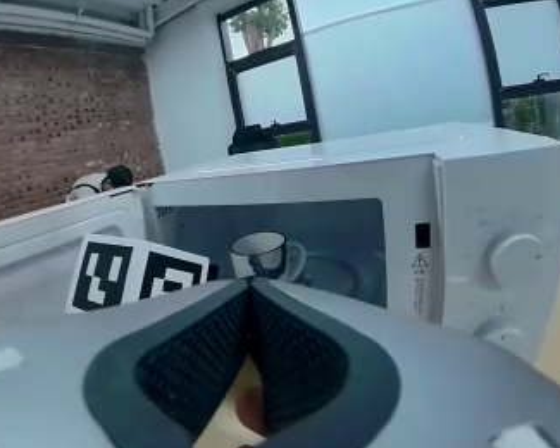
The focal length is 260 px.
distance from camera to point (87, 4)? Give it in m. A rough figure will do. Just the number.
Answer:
1.7
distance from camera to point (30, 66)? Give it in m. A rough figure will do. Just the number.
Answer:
1.5
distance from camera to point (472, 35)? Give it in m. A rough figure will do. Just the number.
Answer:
1.5
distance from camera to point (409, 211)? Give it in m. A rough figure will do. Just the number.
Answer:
0.2
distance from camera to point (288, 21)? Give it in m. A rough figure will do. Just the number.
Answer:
2.1
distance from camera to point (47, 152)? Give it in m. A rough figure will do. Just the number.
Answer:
1.9
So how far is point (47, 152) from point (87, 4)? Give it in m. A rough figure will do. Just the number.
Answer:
1.7
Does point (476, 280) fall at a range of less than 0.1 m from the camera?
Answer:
No.
